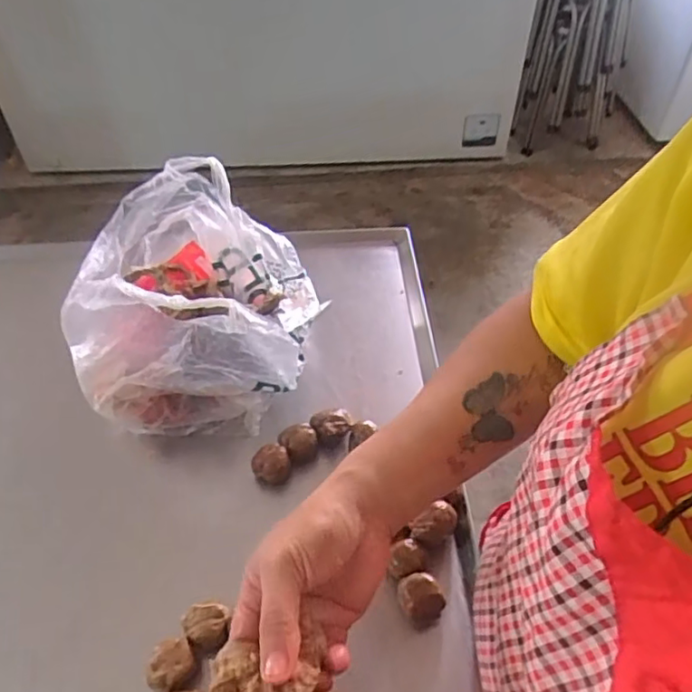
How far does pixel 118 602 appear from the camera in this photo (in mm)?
503

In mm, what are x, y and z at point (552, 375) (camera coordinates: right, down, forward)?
(138, 20, 402)

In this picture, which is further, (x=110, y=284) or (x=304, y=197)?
(x=304, y=197)

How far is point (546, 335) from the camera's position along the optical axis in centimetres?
40.3

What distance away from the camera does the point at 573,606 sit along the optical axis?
244mm

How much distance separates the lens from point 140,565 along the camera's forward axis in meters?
0.526

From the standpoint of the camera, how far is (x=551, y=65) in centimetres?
215.9

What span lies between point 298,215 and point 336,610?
1989mm

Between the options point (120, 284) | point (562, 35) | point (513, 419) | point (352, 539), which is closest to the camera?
point (352, 539)

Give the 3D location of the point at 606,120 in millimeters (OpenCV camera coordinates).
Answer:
(972, -840, 2248)

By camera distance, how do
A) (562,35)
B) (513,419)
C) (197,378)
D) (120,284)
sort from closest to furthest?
(513,419), (120,284), (197,378), (562,35)

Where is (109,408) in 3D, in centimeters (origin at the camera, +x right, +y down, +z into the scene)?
(-21.4, 5.6, 54.5)

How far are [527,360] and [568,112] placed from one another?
2169mm

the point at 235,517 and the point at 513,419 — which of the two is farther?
the point at 235,517

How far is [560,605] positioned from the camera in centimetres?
24.9

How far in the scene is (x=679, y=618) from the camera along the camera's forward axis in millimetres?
213

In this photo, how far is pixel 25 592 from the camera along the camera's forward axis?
1.658ft

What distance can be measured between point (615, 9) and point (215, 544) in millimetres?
2238

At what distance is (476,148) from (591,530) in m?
2.240

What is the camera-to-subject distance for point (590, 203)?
2260mm

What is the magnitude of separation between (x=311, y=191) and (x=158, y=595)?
1941mm

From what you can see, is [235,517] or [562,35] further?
[562,35]

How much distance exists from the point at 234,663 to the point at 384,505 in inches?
4.75
